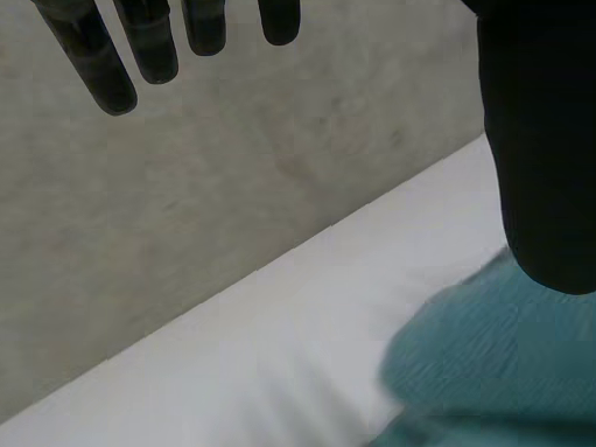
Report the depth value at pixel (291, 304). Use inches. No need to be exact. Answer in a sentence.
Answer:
Pixel (291, 304) sits 20 inches from the camera.
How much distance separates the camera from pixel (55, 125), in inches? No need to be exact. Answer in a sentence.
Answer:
Along the camera's viewing axis, pixel (55, 125) is 23 inches out.
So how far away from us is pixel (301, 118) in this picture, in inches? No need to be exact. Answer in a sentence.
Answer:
Along the camera's viewing axis, pixel (301, 118) is 27 inches out.
